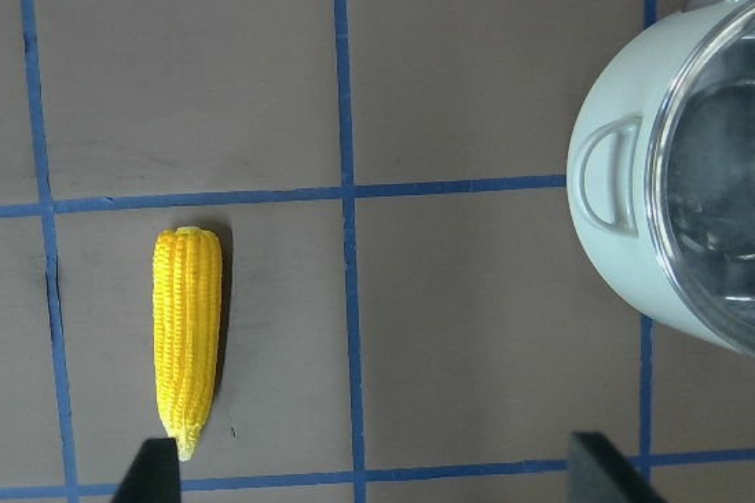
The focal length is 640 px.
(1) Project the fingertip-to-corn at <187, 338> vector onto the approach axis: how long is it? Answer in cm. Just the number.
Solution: 31.4
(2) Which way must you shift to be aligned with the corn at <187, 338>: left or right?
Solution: left
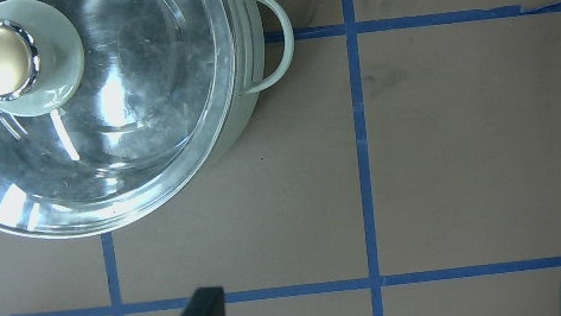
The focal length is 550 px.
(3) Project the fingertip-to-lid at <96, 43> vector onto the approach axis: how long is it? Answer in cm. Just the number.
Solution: 21.0
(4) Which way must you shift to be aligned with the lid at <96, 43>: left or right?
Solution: left
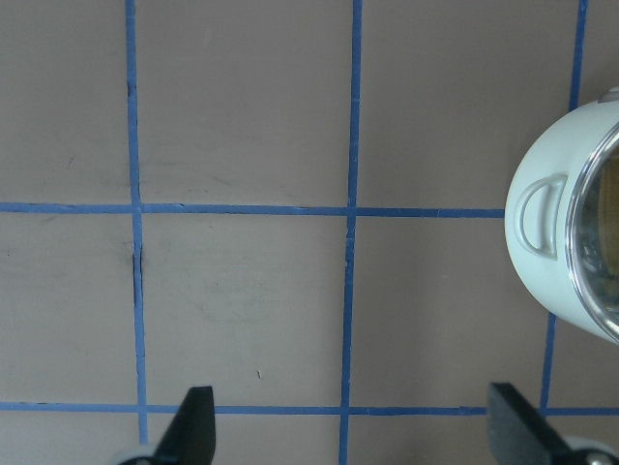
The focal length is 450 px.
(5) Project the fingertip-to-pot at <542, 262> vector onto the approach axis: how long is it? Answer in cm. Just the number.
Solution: 26.2
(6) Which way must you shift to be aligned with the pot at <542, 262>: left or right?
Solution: right
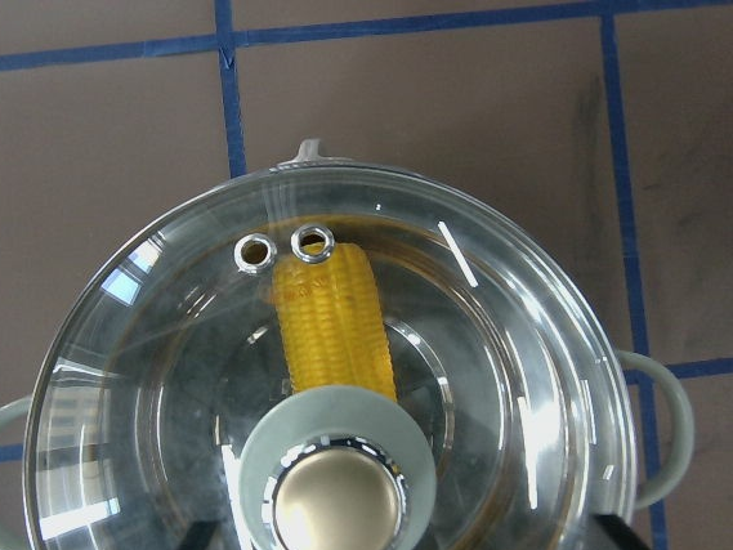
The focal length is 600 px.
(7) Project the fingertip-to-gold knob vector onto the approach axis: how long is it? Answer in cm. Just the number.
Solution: 1.7
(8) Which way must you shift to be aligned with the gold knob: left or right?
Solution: left
